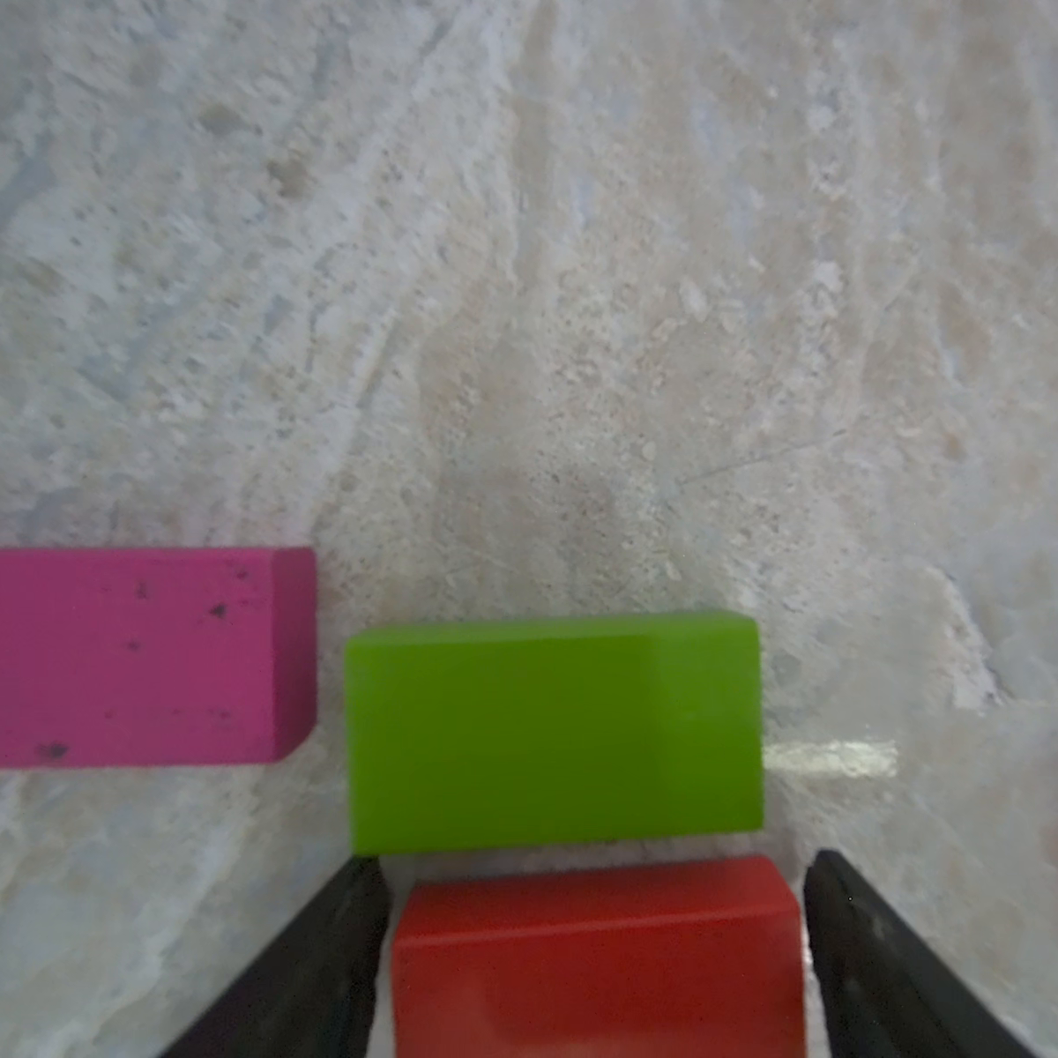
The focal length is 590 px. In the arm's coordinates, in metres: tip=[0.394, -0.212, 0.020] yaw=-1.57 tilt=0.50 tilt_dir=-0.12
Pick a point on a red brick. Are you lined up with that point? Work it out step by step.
Red brick: pixel (595, 957)
Spot straight below the gripper: (600, 873)
Gap right in the picture ≈ -0.002 m
Gap up in the picture ≈ -0.007 m
Picture right, in the arm's axes = (cos(yaw), sin(yaw)) = (cos(-1.57), sin(-1.57)) = (0.001, -1.000)
Picture up, in the arm's axes = (-sin(yaw), cos(yaw)) = (1.000, 0.001)
Move = gap right × picture right + gap up × picture up = -0.002 × (0.001, -1.000) + (-0.007) × (1.000, 0.001) = (-0.007, 0.002) m
New position = tip + move = (0.394, -0.212) + (-0.007, 0.002) = (0.387, -0.210) m
Length of the move = √((-0.007)² + 0.002²) = 0.007 m
Lined up (within 0.02 m)? 0.007 < 0.02, so yes
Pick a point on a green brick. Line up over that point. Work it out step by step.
Green brick: pixel (553, 733)
Spot straight below the gripper: (600, 873)
Gap right in the picture ≈ -0.008 m
Gap up in the picture ≈ 0.024 m
Picture right, in the arm's axes = (cos(yaw), sin(yaw)) = (cos(-1.57), sin(-1.57)) = (0.001, -1.000)
Picture up, in the arm's axes = (-sin(yaw), cos(yaw)) = (1.000, 0.001)
Move = gap right × picture right + gap up × picture up = -0.008 × (0.001, -1.000) + 0.024 × (1.000, 0.001) = (0.024, 0.008) m
New position = tip + move = (0.394, -0.212) + (0.024, 0.008) = (0.418, -0.204) m
Length of the move = √(0.024² + 0.008²) = 0.025 m
Already lined up (within 0.02 m)? 0.025 ≥ 0.02, so no
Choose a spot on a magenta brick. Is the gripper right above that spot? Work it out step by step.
Magenta brick: pixel (50, 659)
Spot straight below the gripper: (600, 873)
Gap right in the picture ≈ -0.076 m
Gap up in the picture ≈ 0.035 m
Picture right, in the arm's axes = (cos(yaw), sin(yaw)) = (cos(-1.57), sin(-1.57)) = (0.001, -1.000)
Picture up, in the arm's axes = (-sin(yaw), cos(yaw)) = (1.000, 0.001)
Move = gap right × picture right + gap up × picture up = -0.076 × (0.001, -1.000) + 0.035 × (1.000, 0.001) = (0.035, 0.076) m
New position = tip + move = (0.394, -0.212) + (0.035, 0.076) = (0.429, -0.136) m
Length of the move = √(0.035² + 0.076²) = 0.084 m
Lined up (within 0.02 m)? 0.084 ≥ 0.02, so no
